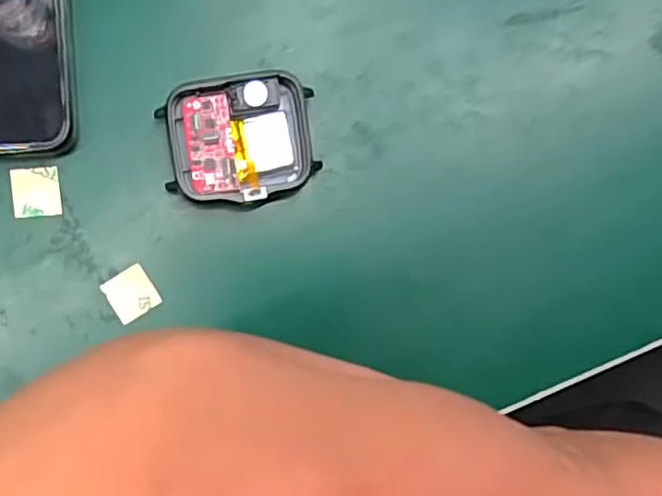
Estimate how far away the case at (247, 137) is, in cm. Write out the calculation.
Opposite edges: (153, 117), (308, 117)
Physical span ~ 4.9 cm
Span in pixels = 308 - 153 = 155 px
Focal length ~ 640 px
Distance = focal length * physical span / span in pixels = 640 * 4.9 / 155 = 20.2 cm
